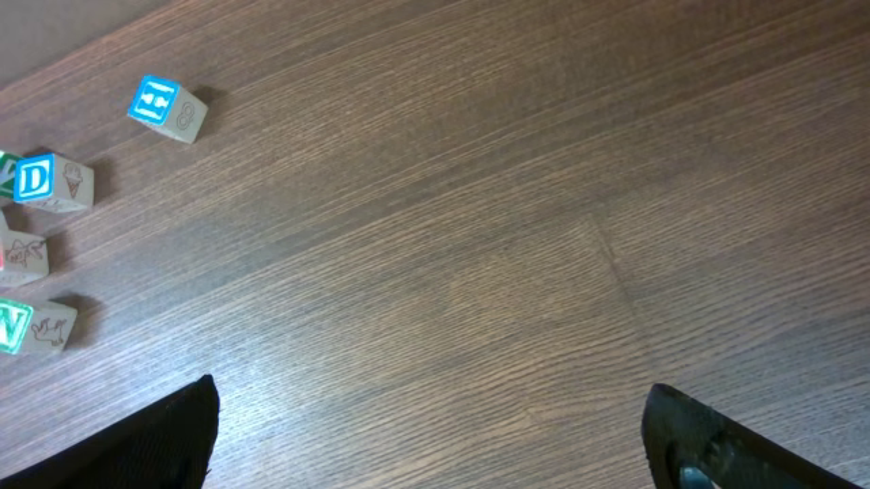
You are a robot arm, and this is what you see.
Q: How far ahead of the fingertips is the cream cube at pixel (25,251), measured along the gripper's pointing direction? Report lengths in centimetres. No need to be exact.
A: 19
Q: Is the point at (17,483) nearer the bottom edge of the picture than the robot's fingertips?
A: yes
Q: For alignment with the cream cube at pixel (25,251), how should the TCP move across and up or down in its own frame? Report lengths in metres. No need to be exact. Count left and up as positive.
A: [0.28, -0.06]
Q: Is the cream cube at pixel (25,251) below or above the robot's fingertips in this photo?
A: above
